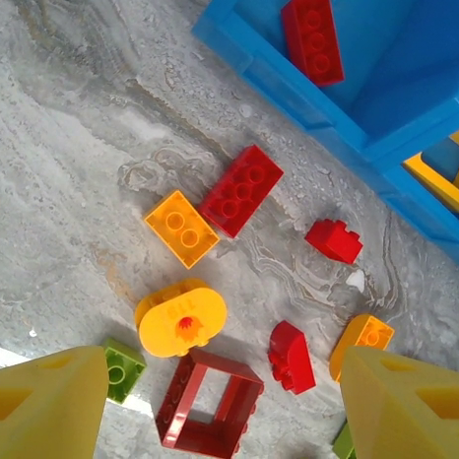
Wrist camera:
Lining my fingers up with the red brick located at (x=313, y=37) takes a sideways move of 7 centimeters right.
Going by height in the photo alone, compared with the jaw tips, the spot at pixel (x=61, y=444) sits lower.
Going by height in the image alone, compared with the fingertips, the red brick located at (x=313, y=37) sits higher.
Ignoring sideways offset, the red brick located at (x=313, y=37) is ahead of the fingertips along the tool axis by 25 centimeters.
